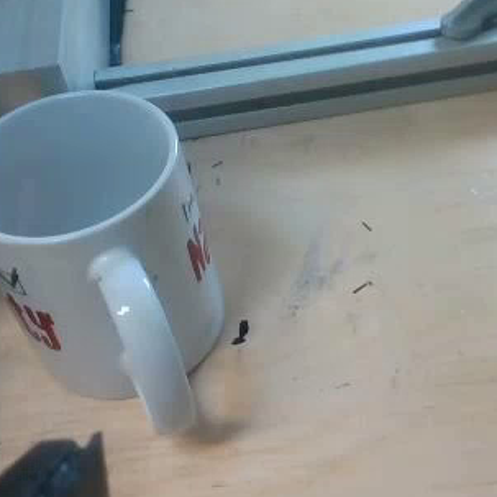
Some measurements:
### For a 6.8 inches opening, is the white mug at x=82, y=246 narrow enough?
yes

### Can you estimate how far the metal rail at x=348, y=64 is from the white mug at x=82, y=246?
about 7.9 inches

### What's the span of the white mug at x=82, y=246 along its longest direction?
about 5.0 inches

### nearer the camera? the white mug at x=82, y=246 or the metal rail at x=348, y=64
the white mug

